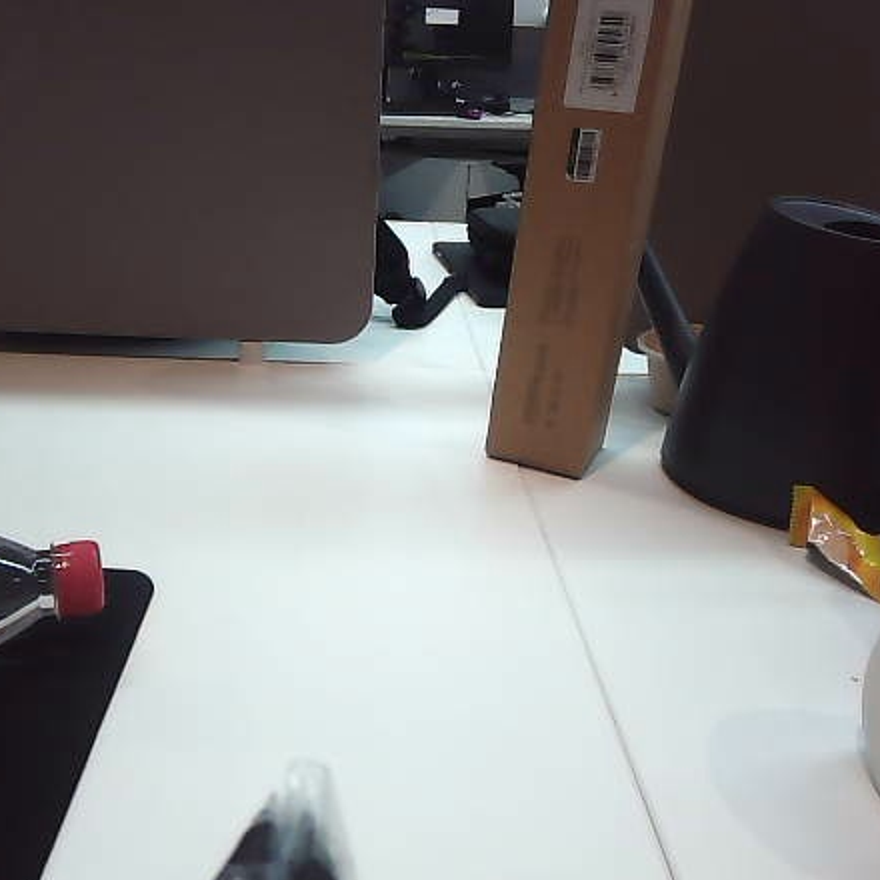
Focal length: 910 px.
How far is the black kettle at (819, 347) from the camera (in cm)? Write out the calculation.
Physical span ≈ 16.8 cm
Edges: (819, 201), (819, 487)
Span in the image = 487 − 201 = 286 px
Depth = focal length × physical span / span in the image = 910 × 16.8 / 286 = 53.5 cm
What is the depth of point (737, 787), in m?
0.345
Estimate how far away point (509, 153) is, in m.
3.668
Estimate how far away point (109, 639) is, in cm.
40.8
